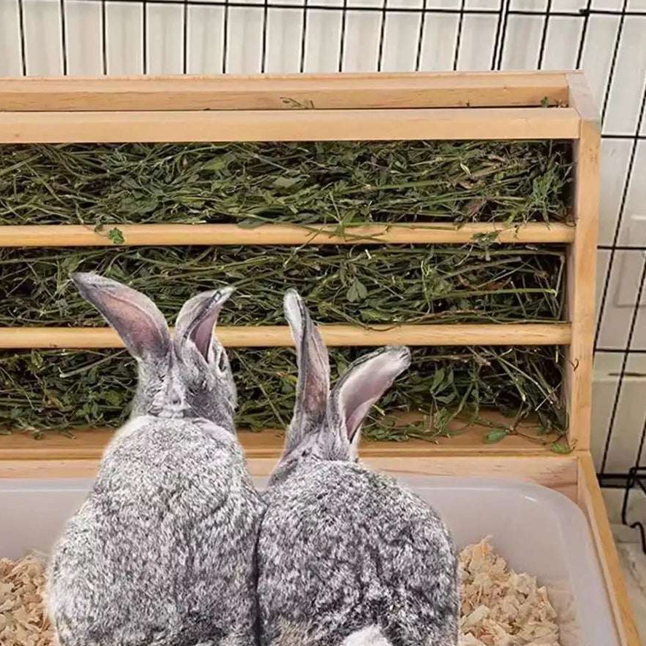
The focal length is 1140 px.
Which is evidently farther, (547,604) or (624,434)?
(624,434)

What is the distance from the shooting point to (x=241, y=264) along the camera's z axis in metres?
1.21

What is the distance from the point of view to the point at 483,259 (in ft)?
4.15

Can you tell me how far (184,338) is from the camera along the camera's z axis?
1092mm

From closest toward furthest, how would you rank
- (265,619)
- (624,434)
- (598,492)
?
1. (265,619)
2. (598,492)
3. (624,434)

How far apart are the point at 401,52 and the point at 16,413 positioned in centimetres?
82

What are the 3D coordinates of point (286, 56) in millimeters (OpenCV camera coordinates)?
(-55, -399, 1709)

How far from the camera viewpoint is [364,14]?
1678 mm

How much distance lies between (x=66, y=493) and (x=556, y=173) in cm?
63

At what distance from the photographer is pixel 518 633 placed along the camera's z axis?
1.12m

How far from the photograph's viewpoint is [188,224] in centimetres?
119

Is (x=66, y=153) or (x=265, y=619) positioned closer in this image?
(x=265, y=619)

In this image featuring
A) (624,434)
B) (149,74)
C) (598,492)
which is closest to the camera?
(598,492)

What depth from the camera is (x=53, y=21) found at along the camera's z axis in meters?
1.65

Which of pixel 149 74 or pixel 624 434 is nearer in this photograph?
pixel 149 74

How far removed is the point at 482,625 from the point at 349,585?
20 cm

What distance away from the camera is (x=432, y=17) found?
1691mm

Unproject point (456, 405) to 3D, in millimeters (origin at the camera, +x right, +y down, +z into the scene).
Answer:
(151, 94, 1299)

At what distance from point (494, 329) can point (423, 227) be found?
0.45 ft

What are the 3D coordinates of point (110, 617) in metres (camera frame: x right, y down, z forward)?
(-0.19, 0.26, 0.99)

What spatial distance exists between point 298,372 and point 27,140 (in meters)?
0.37

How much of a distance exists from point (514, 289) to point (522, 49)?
600 mm

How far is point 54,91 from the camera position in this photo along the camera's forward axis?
124 centimetres
